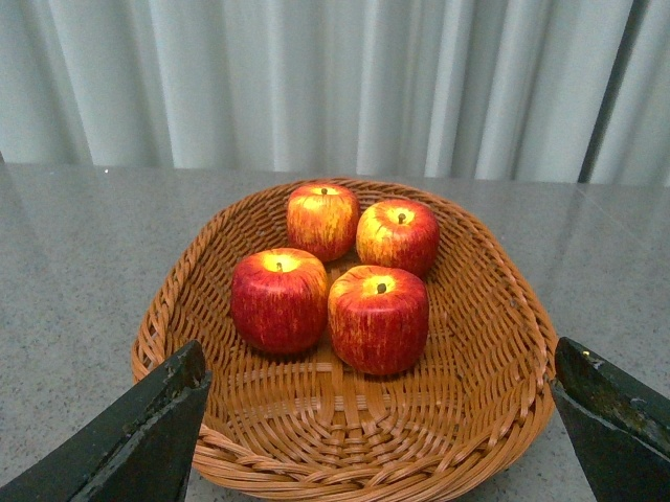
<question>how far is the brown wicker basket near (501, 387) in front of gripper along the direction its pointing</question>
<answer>Roughly 8.9 centimeters ahead of the tips.</answer>
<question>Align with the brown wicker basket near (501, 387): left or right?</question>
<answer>It's right for the brown wicker basket near (501, 387).</answer>
